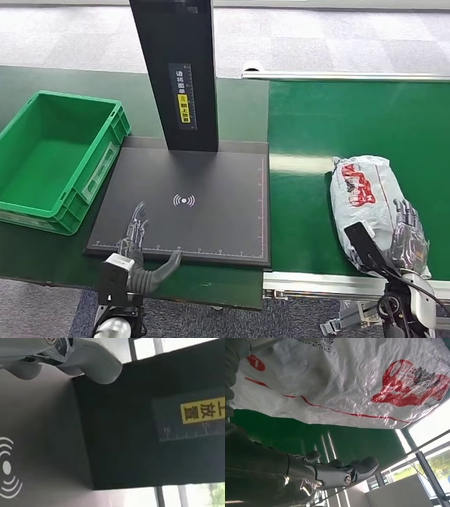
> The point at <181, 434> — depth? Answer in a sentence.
Relative to the camera, the point at <181, 434> sits at a depth of 16.3 in.
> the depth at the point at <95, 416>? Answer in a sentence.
Along the camera's viewing axis, the point at <95, 416> is 17.6 in out.
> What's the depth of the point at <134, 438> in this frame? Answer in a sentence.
The z-distance from the camera to the point at <134, 438> is 17.1 in.
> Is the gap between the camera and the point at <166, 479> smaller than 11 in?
No
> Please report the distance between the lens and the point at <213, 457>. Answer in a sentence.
The z-distance from the camera to the point at <213, 457> is 15.9 in.
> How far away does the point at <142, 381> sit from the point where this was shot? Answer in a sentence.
From where the picture was taken, the point at <142, 381> is about 16.5 in away.
